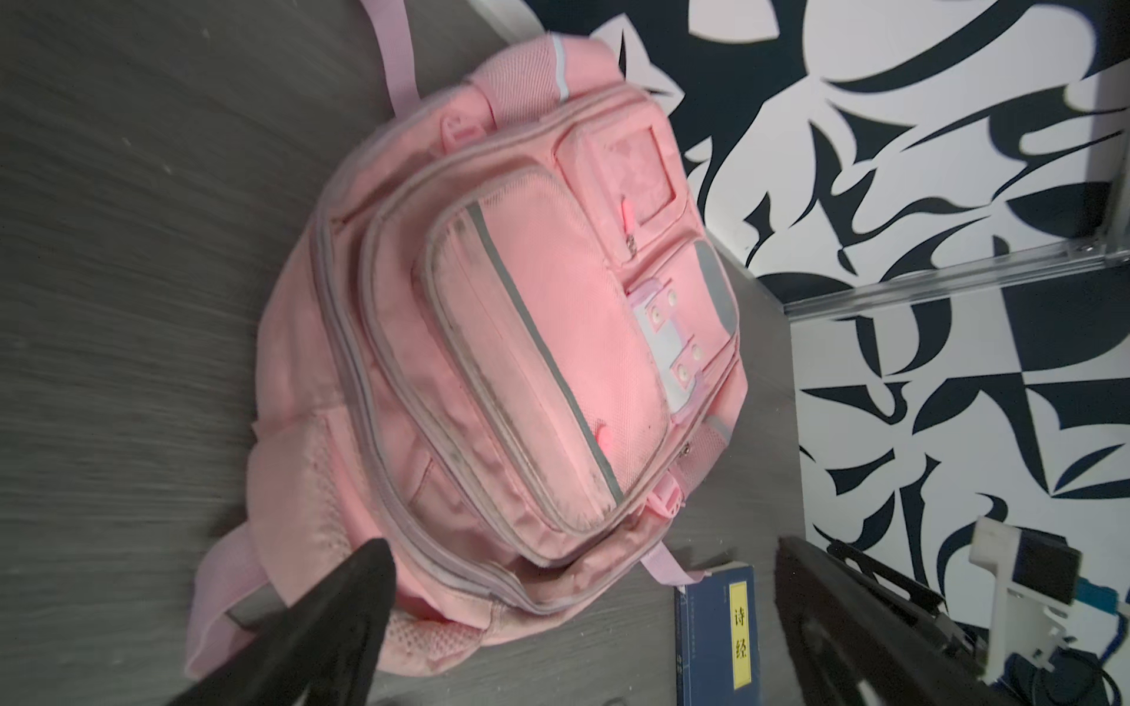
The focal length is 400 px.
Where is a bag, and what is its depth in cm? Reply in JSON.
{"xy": [500, 376], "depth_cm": 22.4}
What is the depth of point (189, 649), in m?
0.15
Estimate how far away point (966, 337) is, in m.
0.64
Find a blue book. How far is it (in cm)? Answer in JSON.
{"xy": [715, 621], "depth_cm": 40.8}
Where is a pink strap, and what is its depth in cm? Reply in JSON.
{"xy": [390, 37], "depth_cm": 24.8}
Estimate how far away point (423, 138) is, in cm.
24.0
